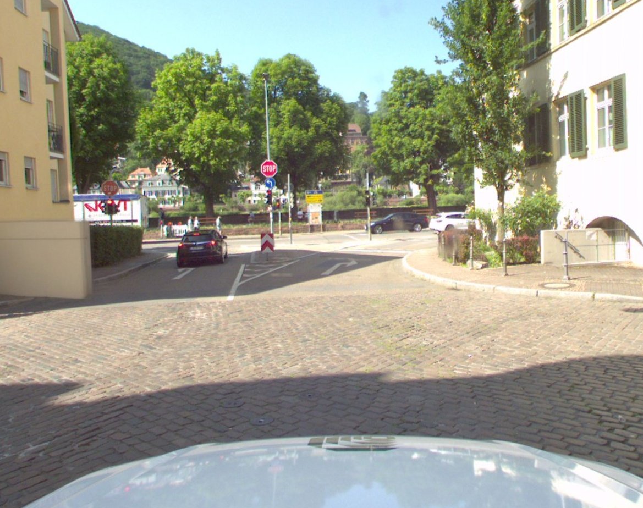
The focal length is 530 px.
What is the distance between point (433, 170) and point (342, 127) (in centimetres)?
935

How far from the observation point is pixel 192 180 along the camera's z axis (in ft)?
163

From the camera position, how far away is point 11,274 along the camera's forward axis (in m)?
15.6

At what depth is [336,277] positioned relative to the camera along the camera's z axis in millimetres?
15019

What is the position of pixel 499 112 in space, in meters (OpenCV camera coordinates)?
(5.38, -4.22, 15.69)

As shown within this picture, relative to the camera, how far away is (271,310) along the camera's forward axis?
955 centimetres

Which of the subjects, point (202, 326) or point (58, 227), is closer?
point (202, 326)

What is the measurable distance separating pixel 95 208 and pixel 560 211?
1249 inches

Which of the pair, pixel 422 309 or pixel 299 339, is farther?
pixel 422 309

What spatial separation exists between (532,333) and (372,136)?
170 feet

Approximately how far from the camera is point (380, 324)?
792 centimetres

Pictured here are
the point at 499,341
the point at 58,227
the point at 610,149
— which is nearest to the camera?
the point at 499,341

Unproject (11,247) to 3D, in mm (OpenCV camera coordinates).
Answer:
(-8850, -204, 15742)

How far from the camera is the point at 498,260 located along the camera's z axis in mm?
15099

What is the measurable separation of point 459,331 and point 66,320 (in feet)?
22.1

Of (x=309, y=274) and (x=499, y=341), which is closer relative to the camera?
(x=499, y=341)

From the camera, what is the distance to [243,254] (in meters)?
26.2

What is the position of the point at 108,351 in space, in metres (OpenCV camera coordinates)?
(-2.66, 1.19, 6.86)

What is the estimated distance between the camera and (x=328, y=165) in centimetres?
4867

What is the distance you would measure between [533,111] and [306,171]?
30870mm

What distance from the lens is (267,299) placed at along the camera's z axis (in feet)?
36.1

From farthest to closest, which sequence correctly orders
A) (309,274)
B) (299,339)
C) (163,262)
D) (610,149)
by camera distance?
(163,262) > (309,274) > (610,149) > (299,339)

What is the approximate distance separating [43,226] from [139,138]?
2800cm
